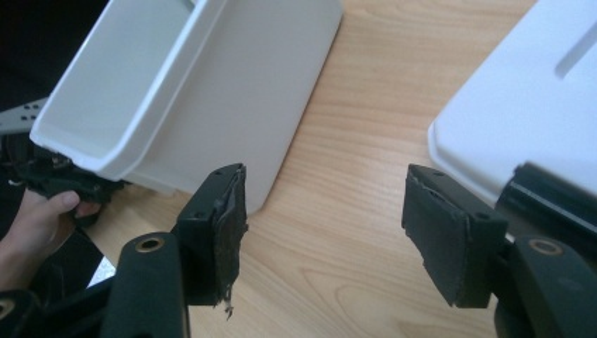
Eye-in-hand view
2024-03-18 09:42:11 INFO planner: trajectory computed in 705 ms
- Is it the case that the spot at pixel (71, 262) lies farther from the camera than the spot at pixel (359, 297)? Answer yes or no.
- yes
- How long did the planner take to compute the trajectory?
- The planner took 705 ms to compute the trajectory.
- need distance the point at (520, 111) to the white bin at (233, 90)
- about 0.162 m
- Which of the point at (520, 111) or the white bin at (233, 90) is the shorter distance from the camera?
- the point at (520, 111)
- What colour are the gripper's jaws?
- Black
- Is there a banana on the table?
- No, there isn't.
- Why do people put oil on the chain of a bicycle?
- Oil reduces friction and wear and helps keep the chain from rusting.
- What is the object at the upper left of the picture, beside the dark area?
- An open plastic container
